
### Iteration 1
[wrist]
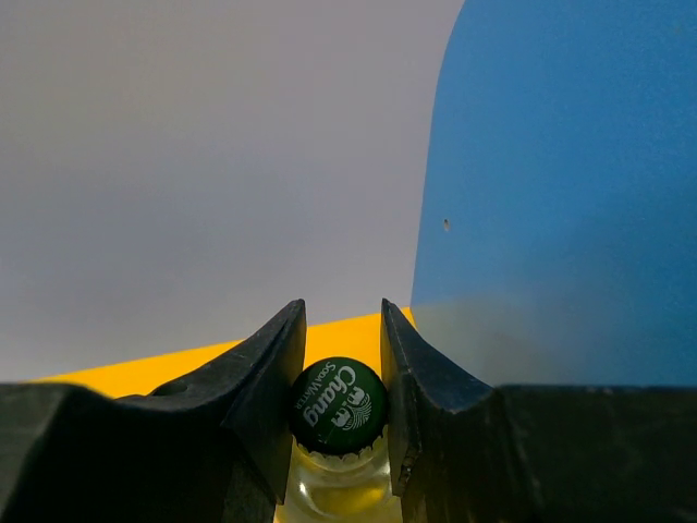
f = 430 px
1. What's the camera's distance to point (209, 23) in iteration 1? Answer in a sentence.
As far as I can tell, point (209, 23) in iteration 1 is 6.4 inches from the camera.
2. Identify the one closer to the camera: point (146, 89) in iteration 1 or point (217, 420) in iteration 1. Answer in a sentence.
Between point (217, 420) in iteration 1 and point (146, 89) in iteration 1, the nearer to the camera turns out to be point (217, 420) in iteration 1.

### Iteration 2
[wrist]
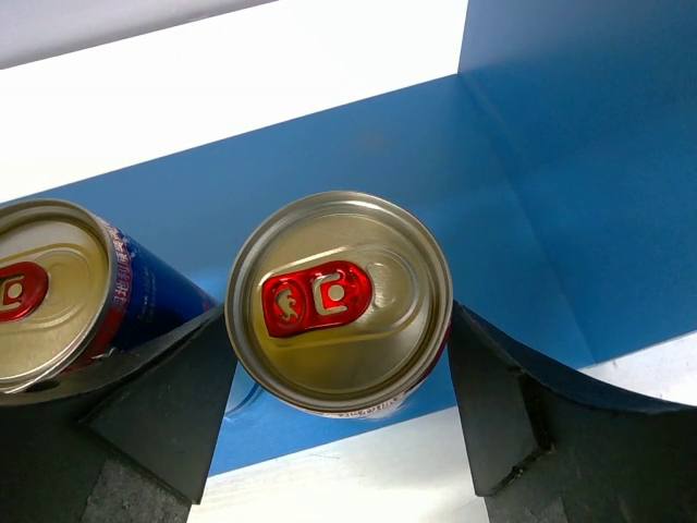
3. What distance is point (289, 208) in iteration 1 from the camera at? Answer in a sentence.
The camera is separated from point (289, 208) in iteration 1 by 9.2 inches.
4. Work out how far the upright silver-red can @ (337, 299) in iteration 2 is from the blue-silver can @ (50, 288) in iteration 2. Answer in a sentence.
In the real scene, the upright silver-red can @ (337, 299) in iteration 2 and the blue-silver can @ (50, 288) in iteration 2 are separated by 2.7 inches, point to point.
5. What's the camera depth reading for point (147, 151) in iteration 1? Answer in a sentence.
The camera sees point (147, 151) in iteration 1 at a depth of 7.6 inches.
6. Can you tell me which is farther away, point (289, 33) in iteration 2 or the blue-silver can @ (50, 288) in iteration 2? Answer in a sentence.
For point (289, 33) in iteration 2 versus the blue-silver can @ (50, 288) in iteration 2, the deeper object is point (289, 33) in iteration 2.
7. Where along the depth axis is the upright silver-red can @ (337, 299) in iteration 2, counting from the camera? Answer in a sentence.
The distance between the camera and the upright silver-red can @ (337, 299) in iteration 2 comes out to 4.5 inches.
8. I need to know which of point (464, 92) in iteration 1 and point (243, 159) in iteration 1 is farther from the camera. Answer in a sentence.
Between point (464, 92) in iteration 1 and point (243, 159) in iteration 1, the one lying at greater depth is point (243, 159) in iteration 1.
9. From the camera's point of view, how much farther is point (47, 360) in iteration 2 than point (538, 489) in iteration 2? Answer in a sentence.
The depth gap between point (538, 489) in iteration 2 and the farther point (47, 360) in iteration 2 is 0.8 inches.
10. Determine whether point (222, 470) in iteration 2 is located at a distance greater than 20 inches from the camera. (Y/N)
N.
